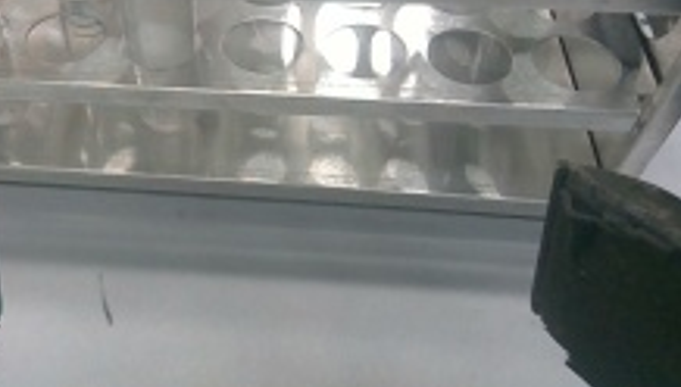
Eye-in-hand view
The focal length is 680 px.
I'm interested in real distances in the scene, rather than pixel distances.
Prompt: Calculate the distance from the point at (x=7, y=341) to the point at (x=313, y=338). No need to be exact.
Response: approx 73 mm

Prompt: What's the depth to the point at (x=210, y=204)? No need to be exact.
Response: Depth: 181 mm.

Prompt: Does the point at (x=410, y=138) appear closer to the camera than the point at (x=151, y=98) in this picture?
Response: No

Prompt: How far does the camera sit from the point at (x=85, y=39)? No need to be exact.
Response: Roughly 156 mm.

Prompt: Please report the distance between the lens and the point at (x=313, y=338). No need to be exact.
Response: 160 mm, roughly.

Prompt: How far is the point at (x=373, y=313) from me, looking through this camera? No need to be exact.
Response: It's about 166 mm away.

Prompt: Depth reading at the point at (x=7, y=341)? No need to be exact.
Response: Somewhere near 149 mm.

